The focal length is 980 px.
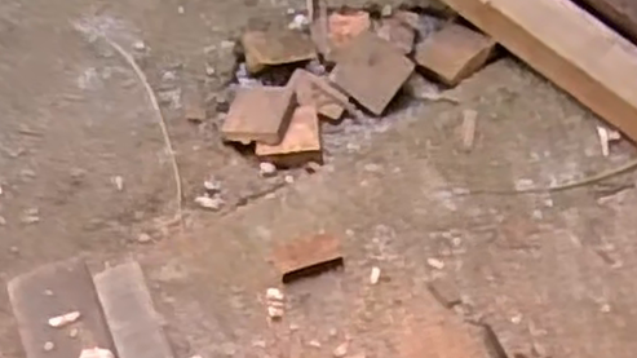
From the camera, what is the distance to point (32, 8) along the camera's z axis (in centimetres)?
92.8

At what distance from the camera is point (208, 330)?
2.540ft

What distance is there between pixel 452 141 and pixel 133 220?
0.29 m

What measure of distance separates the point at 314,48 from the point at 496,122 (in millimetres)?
191

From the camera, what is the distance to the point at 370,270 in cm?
81.1

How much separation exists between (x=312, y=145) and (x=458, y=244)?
0.526ft

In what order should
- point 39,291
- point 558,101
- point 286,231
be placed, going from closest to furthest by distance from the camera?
point 39,291
point 286,231
point 558,101

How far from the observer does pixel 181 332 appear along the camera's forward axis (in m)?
0.77

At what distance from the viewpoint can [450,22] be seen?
3.177ft

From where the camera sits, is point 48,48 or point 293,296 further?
point 48,48

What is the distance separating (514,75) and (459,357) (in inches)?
11.65

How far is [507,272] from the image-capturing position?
814 millimetres

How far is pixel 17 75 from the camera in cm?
88.5

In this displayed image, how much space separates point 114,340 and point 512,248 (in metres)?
0.34

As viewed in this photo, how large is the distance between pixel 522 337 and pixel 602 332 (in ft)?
0.22

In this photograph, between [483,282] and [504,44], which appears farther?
[504,44]

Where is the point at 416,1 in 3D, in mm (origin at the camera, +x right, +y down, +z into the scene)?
(97, -176, 979)

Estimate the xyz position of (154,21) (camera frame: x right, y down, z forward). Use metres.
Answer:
(-0.157, -0.151, 0.932)

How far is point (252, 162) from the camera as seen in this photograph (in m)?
0.89

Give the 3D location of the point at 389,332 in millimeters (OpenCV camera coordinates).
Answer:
(56, 123, 783)

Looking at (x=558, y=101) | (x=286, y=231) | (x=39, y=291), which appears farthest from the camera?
(x=558, y=101)

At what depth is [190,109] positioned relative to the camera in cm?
89.7
